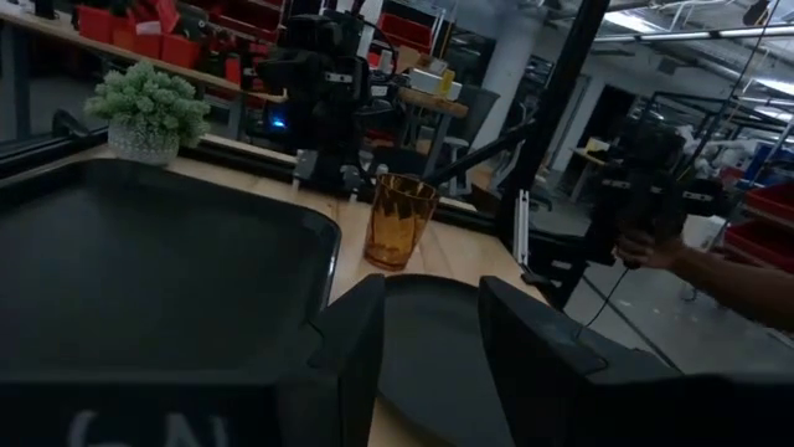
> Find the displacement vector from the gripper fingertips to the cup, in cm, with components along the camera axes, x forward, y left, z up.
38.8, 0.3, 5.6
